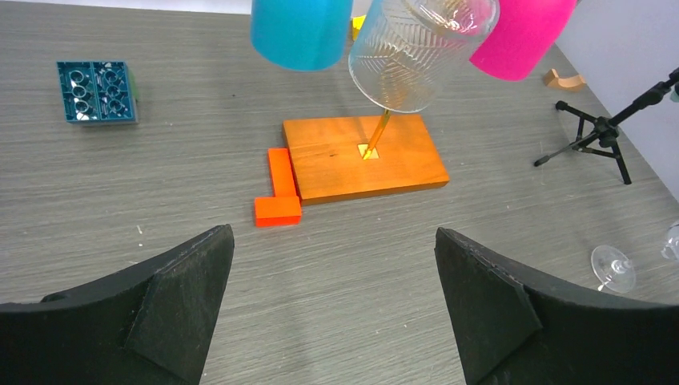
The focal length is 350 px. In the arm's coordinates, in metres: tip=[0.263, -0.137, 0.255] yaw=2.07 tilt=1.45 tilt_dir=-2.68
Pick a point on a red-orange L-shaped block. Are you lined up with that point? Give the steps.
Red-orange L-shaped block: at (276, 196)
Spot straight below the gripper: (276, 339)
Offset right in the image ≈ -0.016 m
Offset up in the image ≈ 0.146 m
Image right, in the arm's axes = (cos(yaw), sin(yaw)) = (cos(2.07), sin(2.07)) = (-0.479, 0.878)
Image up, in the arm's axes = (-sin(yaw), cos(yaw)) = (-0.878, -0.479)
Move = offset right × image right + offset up × image up = -0.016 × (-0.479, 0.878) + 0.146 × (-0.878, -0.479) = (-0.121, -0.084) m
New position = tip + move = (0.263, -0.137) + (-0.121, -0.084) = (0.142, -0.221) m
Length of the move = √((-0.121)² + (-0.084)²) = 0.147 m
Lined up (within 0.02 m)? 0.147 ≥ 0.02, so no
